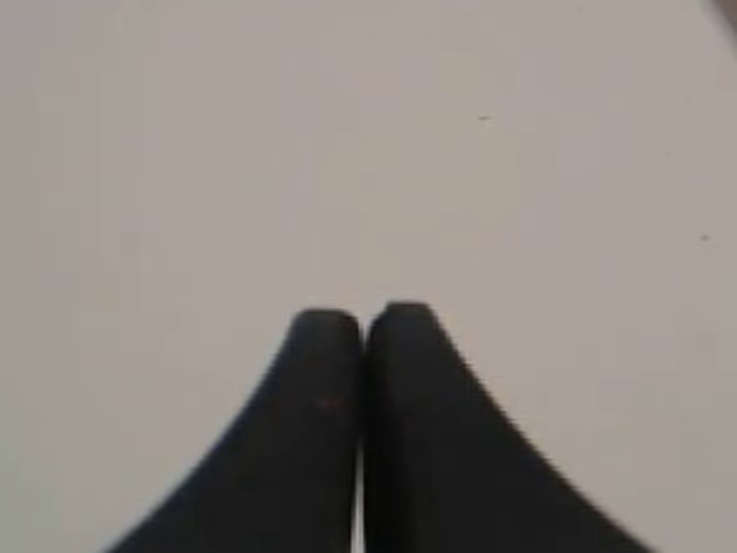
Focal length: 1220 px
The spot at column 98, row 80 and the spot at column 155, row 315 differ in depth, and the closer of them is the spot at column 155, row 315.
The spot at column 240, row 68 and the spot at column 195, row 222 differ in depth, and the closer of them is the spot at column 195, row 222.
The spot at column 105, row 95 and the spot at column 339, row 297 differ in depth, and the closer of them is the spot at column 339, row 297.
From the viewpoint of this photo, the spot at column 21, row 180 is 17.2 inches away.
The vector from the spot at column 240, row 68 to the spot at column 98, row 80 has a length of 2.2 inches.
